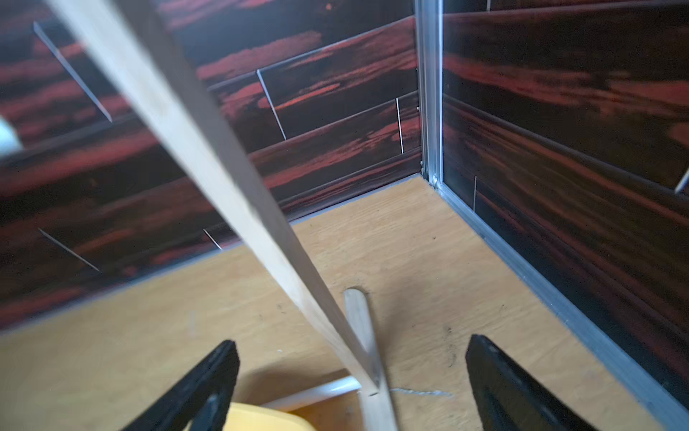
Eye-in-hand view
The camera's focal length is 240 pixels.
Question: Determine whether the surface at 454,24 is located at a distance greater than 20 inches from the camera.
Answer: No

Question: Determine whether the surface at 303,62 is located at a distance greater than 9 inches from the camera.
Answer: Yes

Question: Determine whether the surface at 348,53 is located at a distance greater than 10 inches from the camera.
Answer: Yes

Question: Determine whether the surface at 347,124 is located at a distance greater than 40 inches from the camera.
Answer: No

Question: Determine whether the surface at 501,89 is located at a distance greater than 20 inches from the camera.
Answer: No

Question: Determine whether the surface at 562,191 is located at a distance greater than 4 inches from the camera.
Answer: Yes

